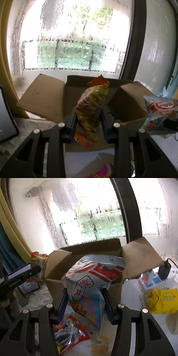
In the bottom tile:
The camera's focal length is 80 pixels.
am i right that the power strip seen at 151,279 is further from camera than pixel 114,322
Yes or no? Yes.
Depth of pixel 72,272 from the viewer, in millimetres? Around 98 mm.
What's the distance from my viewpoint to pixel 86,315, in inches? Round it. Its depth is about 3 in.
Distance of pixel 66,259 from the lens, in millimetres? 420 mm or so.
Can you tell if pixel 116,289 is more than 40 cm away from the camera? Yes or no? No.
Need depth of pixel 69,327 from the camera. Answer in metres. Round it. Somewhere near 0.18 m.
